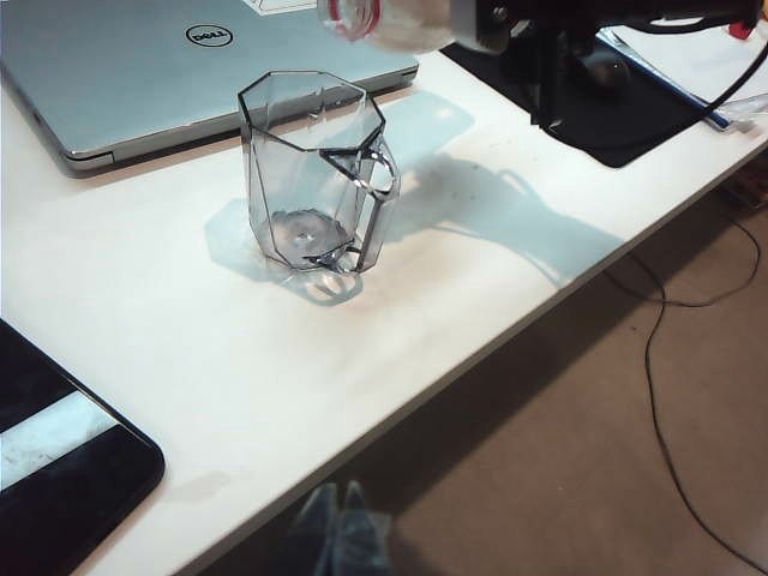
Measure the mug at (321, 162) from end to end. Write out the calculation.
Real size ≈ 12.4 cm
Edges: (313, 71), (331, 274)
Apparent size = √((331 − 313)² + (274 − 71)²) = 204 px
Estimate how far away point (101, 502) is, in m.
0.242
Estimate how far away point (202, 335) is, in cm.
31.5
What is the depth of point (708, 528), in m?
1.102
